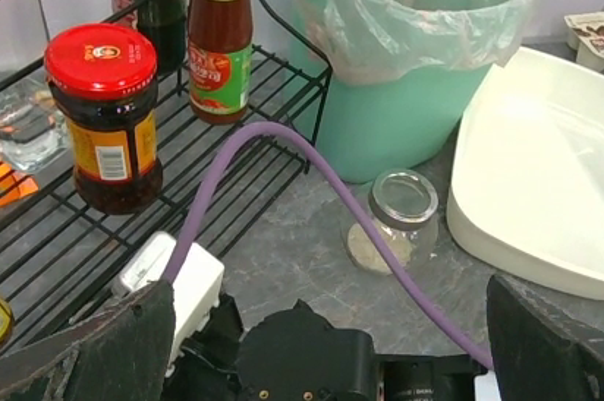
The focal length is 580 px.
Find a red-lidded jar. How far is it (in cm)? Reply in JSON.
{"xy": [98, 63], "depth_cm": 35.2}
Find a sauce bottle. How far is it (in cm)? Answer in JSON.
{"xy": [219, 8], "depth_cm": 43.0}
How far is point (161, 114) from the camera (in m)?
0.705
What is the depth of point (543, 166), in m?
0.791
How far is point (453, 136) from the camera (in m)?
0.791
